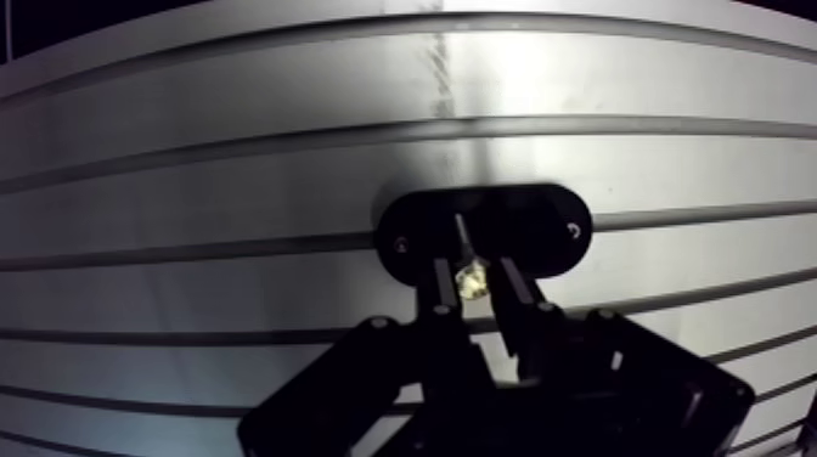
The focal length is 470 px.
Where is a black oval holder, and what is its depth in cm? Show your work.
Pixel: (542, 225)
Edge pixels: (372, 240), (593, 227)
Size in pixels = sqrt((593 - 372)^2 + (240 - 227)^2) = 221 px
True size: about 10.6 cm
Depth = focal length * true size / size in pixels = 470 * 10.6 / 221 = 22.5 cm
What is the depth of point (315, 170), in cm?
21.3
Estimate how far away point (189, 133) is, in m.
0.207
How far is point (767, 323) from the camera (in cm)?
23.9
